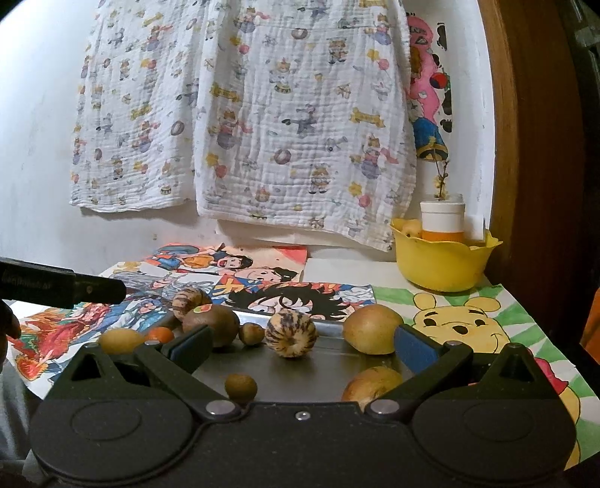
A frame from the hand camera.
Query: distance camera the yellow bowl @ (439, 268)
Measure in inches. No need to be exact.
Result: About 16 inches
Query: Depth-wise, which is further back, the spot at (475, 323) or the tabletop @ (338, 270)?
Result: The tabletop @ (338, 270)
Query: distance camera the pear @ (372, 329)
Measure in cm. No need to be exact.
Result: About 27 centimetres
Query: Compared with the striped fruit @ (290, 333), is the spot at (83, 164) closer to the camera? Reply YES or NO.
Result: NO
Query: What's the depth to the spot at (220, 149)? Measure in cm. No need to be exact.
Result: About 53 centimetres
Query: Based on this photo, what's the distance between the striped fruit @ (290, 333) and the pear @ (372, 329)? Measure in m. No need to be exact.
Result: About 0.08 metres
